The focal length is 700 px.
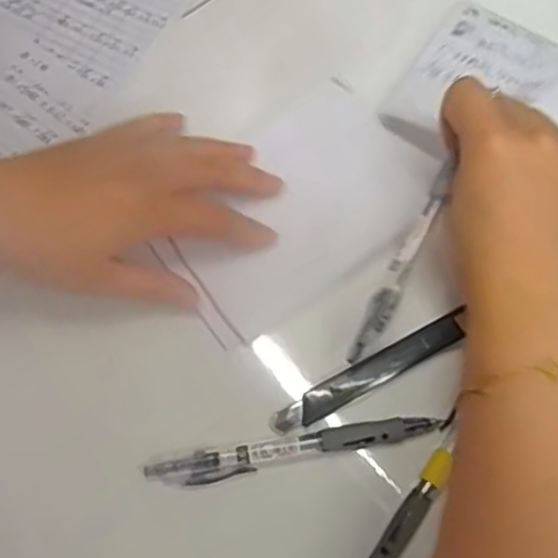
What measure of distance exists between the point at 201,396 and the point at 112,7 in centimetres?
24.8

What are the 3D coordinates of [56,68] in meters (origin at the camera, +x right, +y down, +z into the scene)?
(-0.131, -0.124, 0.414)

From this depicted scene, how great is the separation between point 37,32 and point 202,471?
0.281 m

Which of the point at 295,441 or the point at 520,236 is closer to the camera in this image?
the point at 520,236

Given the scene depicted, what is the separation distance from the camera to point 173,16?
0.426 meters

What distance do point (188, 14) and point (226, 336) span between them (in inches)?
8.14

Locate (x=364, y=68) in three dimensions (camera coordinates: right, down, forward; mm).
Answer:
(51, -124, 407)

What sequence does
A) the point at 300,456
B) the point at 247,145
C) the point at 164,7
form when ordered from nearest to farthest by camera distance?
the point at 300,456, the point at 247,145, the point at 164,7

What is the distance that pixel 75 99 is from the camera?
40.5 centimetres

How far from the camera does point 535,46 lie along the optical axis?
0.395m

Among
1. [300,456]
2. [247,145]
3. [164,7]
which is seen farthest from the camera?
[164,7]

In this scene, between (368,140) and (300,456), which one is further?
(368,140)

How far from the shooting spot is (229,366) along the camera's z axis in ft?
1.159

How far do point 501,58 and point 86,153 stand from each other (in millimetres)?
234

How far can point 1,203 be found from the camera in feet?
1.031

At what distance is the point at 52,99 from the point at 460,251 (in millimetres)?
255

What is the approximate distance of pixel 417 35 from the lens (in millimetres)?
414

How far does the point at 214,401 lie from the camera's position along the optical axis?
352 millimetres

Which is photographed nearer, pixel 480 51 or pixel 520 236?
pixel 520 236

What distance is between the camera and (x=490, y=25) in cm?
40.3

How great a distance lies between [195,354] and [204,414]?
0.030 m

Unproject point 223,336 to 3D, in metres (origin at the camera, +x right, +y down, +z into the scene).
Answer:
(-0.028, 0.029, 0.356)

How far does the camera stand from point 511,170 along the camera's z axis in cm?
28.4
